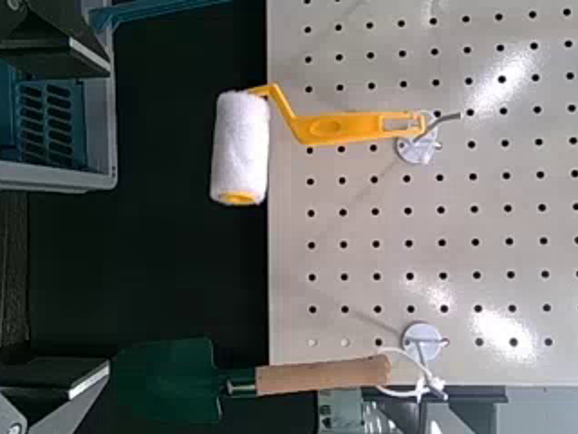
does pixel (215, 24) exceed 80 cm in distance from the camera No
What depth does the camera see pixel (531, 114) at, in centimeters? 33.7 cm
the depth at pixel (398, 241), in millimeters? 344 mm
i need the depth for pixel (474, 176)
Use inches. 13.4 in
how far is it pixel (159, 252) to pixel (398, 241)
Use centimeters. 23.2 cm
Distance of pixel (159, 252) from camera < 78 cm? Yes
